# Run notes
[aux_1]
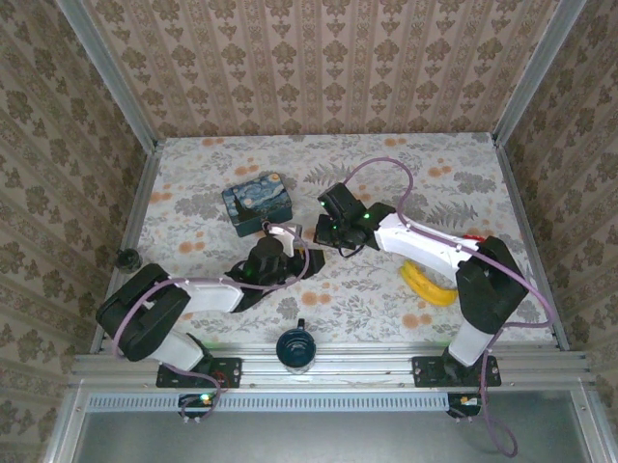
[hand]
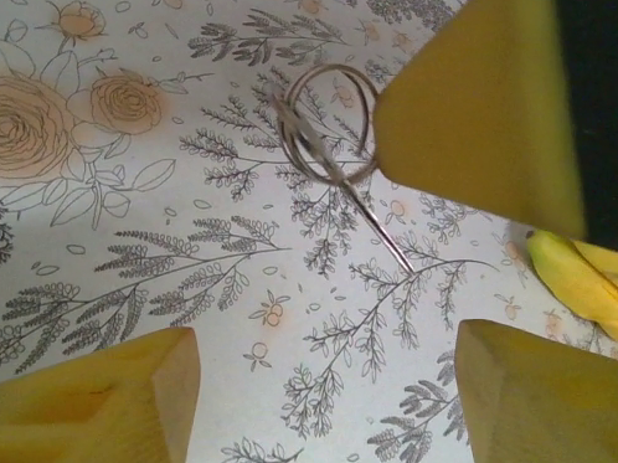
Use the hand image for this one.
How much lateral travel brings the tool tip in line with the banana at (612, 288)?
Right 6.7 inches.

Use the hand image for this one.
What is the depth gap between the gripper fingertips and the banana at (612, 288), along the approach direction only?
6.0 inches.

